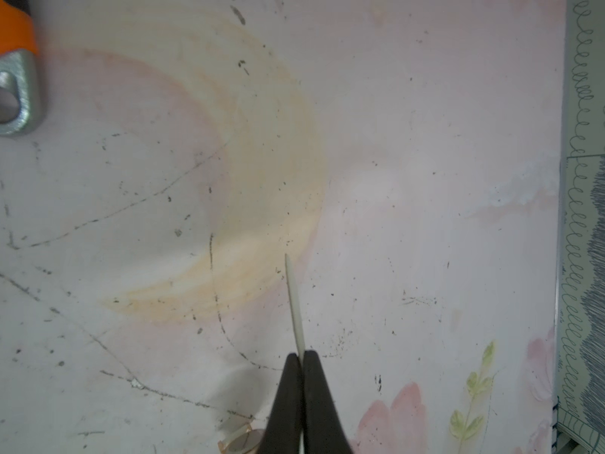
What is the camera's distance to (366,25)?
159 mm

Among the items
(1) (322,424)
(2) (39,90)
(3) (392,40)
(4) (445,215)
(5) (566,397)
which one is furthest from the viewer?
(5) (566,397)

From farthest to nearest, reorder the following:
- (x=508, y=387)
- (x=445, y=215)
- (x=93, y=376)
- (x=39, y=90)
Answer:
(x=508, y=387)
(x=445, y=215)
(x=93, y=376)
(x=39, y=90)

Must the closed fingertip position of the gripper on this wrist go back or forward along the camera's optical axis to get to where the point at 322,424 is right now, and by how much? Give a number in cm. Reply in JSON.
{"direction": "back", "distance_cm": 3.2}

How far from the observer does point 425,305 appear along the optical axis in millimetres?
212

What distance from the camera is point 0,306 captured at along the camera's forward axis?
0.356 feet

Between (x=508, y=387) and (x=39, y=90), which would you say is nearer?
(x=39, y=90)

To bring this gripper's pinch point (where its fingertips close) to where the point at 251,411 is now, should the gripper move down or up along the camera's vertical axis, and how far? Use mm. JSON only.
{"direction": "down", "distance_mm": 59}

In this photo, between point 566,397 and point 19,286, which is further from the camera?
point 566,397

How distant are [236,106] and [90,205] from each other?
0.083 meters

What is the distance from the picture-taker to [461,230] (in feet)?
0.715

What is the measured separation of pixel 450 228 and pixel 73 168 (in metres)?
0.247

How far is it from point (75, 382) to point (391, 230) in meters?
0.199

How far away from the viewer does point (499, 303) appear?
9.90 inches

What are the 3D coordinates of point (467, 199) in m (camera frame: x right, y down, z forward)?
(0.139, -0.022, 0.216)

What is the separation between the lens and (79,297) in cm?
11.9

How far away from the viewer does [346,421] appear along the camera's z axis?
194mm

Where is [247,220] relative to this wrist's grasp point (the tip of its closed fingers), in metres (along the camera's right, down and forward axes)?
(-0.031, -0.053, 0.049)

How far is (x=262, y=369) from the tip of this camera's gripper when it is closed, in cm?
7.7

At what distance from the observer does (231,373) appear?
0.154 metres

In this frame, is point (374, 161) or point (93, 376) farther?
point (374, 161)

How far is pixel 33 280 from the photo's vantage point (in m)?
0.112

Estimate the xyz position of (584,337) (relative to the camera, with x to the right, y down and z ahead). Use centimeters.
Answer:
(38.9, 14.2, 35.9)

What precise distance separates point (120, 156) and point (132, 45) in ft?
0.156

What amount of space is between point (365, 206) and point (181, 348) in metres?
0.139

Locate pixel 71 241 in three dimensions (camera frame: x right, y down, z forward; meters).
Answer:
(-0.106, 0.006, 0.115)

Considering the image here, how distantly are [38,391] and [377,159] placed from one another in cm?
21.7
